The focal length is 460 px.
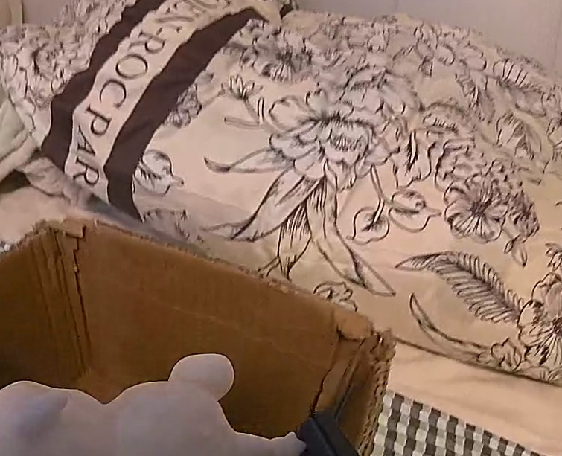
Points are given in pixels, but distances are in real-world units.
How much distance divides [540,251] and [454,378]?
151 millimetres

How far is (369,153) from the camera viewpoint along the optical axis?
0.430 metres

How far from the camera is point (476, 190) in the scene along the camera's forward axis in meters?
0.420

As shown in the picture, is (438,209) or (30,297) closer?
(30,297)

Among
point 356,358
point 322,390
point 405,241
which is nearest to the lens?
point 356,358

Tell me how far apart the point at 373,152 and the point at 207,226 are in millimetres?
174

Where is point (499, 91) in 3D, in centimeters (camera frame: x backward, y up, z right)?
(-56.3, 19.0, 30.9)

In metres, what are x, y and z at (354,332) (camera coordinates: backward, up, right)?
(-0.233, -0.053, 0.040)

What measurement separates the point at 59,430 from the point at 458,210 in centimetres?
39.5

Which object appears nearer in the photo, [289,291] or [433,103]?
[289,291]

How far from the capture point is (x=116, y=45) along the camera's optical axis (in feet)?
1.458

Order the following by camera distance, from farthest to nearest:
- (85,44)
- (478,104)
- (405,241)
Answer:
(478,104) → (85,44) → (405,241)

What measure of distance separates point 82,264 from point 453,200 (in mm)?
327

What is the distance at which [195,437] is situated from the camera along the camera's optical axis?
9.8cm

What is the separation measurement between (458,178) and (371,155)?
0.088 meters

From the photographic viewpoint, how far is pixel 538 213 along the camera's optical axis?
431 millimetres

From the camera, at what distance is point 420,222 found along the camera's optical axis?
1.334 ft

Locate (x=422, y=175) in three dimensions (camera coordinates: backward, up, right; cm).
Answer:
(-42.5, 5.2, 13.7)

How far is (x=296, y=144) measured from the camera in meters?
0.422

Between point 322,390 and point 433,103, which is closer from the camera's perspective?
point 322,390

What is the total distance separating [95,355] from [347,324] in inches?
8.36

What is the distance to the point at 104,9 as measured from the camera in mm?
494

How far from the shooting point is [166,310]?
282 mm
